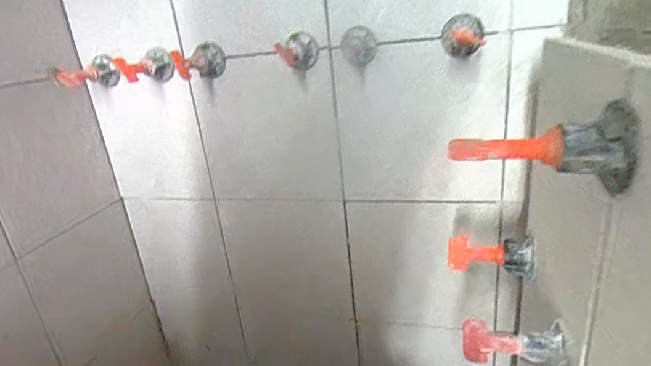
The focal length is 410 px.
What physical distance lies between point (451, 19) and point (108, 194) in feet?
1.32

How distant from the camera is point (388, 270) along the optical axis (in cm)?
44.4

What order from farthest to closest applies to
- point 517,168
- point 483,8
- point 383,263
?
1. point 383,263
2. point 517,168
3. point 483,8

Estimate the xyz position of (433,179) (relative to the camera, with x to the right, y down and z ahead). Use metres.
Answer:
(0.103, -0.003, 0.388)

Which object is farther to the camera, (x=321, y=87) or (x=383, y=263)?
(x=383, y=263)

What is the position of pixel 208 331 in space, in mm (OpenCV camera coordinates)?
(-143, 183, 500)

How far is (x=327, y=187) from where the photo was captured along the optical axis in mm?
424

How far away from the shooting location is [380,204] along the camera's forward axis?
413 millimetres

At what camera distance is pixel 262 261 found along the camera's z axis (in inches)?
18.46

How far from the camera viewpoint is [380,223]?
42.2cm

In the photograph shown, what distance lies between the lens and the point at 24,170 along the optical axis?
384mm

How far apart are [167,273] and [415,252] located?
29.3 cm

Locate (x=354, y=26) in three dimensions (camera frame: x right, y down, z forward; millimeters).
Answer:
(25, -134, 349)

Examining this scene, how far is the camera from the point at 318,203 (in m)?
0.43

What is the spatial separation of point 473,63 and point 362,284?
25.8cm

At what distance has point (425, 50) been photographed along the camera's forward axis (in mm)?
347

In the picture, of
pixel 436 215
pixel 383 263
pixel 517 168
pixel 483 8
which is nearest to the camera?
pixel 483 8

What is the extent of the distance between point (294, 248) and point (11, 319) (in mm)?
266

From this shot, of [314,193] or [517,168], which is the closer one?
[517,168]

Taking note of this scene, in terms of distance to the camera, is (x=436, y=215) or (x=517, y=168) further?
(x=436, y=215)

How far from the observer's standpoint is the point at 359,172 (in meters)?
0.41

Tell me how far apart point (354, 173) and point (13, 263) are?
0.33 meters

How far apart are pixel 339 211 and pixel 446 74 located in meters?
0.17
